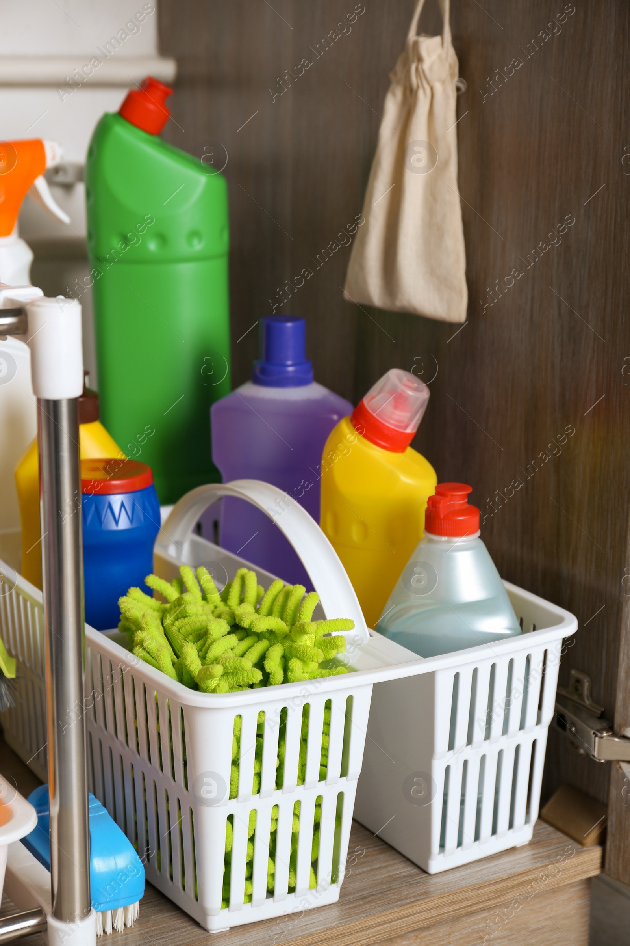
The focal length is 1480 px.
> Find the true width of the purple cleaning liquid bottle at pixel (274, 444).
Approx. 0.076 m
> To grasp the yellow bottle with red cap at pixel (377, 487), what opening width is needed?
Approx. 0.066 m
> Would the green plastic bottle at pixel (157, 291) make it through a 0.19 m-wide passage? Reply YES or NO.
YES
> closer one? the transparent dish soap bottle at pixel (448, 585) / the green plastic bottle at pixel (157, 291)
The transparent dish soap bottle
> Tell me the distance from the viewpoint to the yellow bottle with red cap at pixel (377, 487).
Approx. 0.884 m
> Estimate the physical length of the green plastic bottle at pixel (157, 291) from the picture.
Approx. 0.293 m
